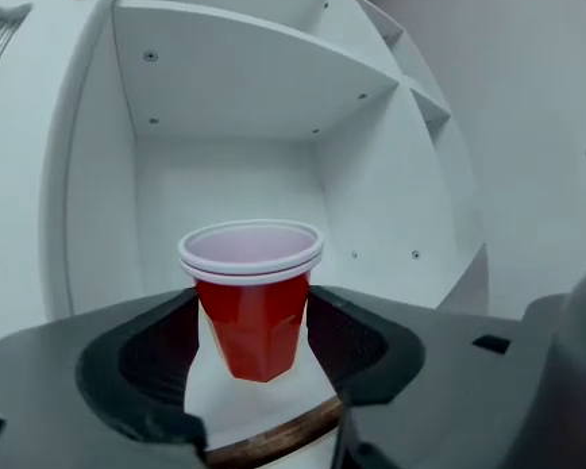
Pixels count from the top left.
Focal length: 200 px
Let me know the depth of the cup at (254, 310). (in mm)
82 millimeters
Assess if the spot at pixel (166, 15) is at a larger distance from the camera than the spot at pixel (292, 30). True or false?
false
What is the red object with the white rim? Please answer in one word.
Cup
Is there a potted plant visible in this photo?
No, there is not.
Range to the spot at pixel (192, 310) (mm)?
83 millimeters
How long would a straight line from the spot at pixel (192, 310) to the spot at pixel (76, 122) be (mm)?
118 millimeters
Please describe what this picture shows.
A dark gripper is positioned around a red cup with a white rim, in front of white shelving with visible screws.
